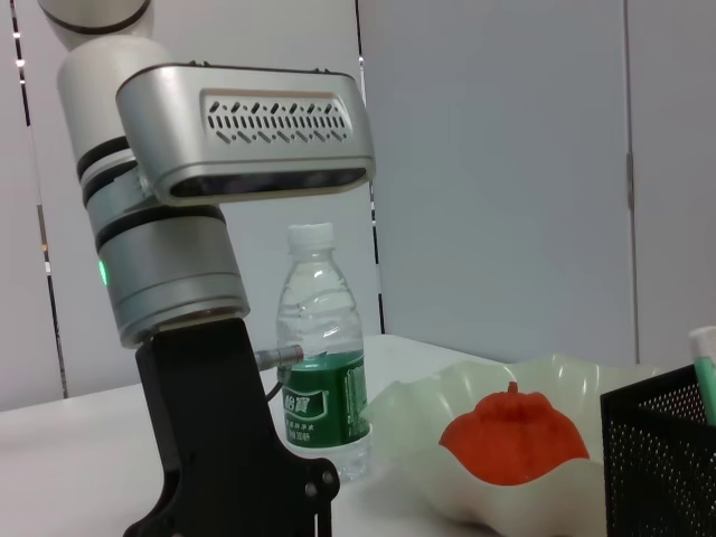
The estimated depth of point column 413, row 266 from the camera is 0.87 m.
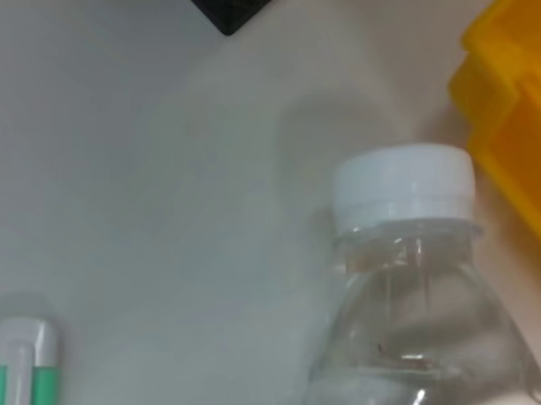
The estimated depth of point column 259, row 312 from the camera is 0.21 m.
